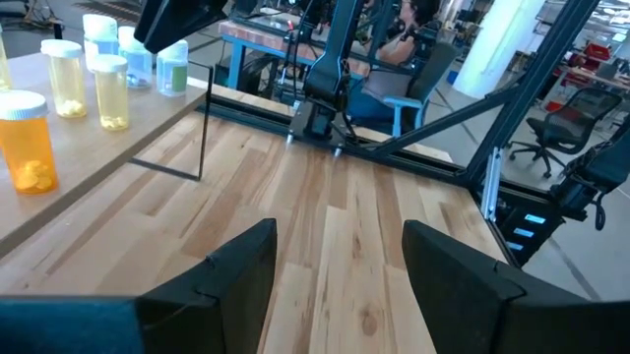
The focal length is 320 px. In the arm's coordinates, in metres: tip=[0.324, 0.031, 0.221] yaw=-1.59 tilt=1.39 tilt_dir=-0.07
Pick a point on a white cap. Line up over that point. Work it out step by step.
White cap: pixel (23, 103)
Going straight down, the gripper lands: below the picture
Error right in the picture ≈ -0.180 m
Error up in the picture ≈ 0.094 m
Picture right, in the arm's axes = (cos(yaw), sin(yaw)) = (cos(-1.59), sin(-1.59)) = (-0.019, -1.000)
Picture up, in the arm's axes = (-sin(yaw), cos(yaw)) = (1.000, -0.019)
Move = error right × picture right + error up × picture up = -0.180 × (-0.019, -1.000) + 0.094 × (1.000, -0.019) = (0.097, 0.178) m
Goal = tip + move = (0.324, 0.031) + (0.097, 0.178) = (0.421, 0.209) m
Distance to move = √(0.097² + 0.178²) = 0.203 m
Already lined up (within 0.02 m)? 0.203 ≥ 0.02, so no
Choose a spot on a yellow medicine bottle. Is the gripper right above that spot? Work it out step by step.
Yellow medicine bottle: pixel (64, 53)
Going straight down, the gripper lands: below the picture
Error right in the picture ≈ -0.223 m
Error up in the picture ≈ 0.195 m
Picture right, in the arm's axes = (cos(yaw), sin(yaw)) = (cos(-1.59), sin(-1.59)) = (-0.019, -1.000)
Picture up, in the arm's axes = (-sin(yaw), cos(yaw)) = (1.000, -0.019)
Move = error right × picture right + error up × picture up = -0.223 × (-0.019, -1.000) + 0.195 × (1.000, -0.019) = (0.199, 0.219) m
Goal = tip + move = (0.324, 0.031) + (0.199, 0.219) = (0.523, 0.250) m
Distance to move = √(0.199² + 0.219²) = 0.296 m
Lined up (within 0.02 m)? 0.296 ≥ 0.02, so no
